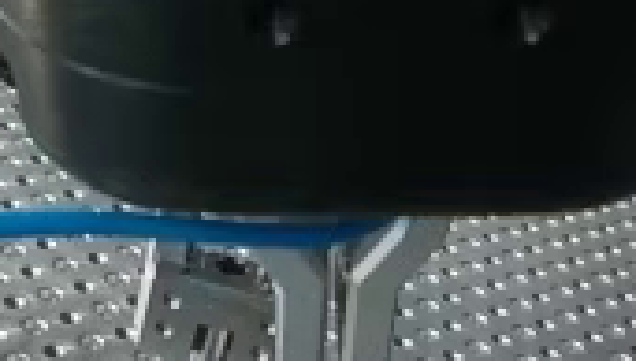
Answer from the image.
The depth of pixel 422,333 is 442 mm.
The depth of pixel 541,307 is 480 mm.
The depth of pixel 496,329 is 455 mm.
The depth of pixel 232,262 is 221 mm.
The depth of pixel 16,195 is 444 mm.
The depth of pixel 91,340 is 382 mm.
